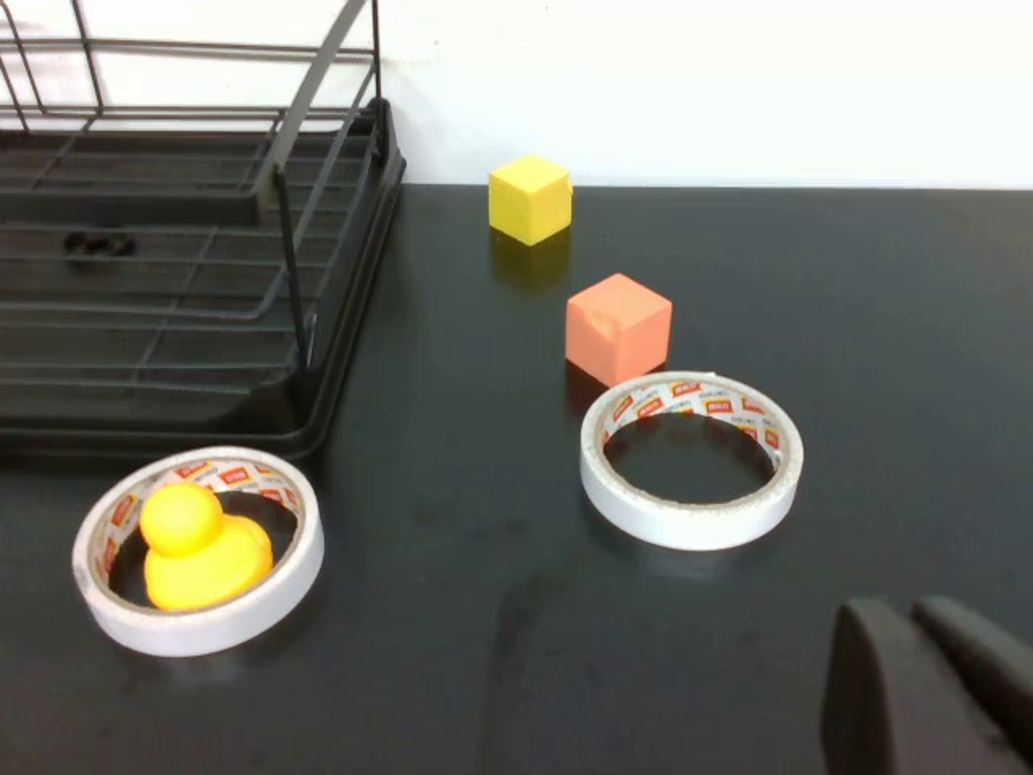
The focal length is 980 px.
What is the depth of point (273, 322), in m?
0.518
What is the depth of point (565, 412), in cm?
49.9
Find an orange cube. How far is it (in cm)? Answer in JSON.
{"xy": [620, 326], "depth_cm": 49.8}
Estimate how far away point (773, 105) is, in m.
0.671
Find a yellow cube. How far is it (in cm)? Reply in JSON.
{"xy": [530, 197], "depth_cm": 60.3}
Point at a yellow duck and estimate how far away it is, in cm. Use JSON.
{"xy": [196, 546], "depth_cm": 38.8}
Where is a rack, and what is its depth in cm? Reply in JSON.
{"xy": [163, 275], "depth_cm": 56.1}
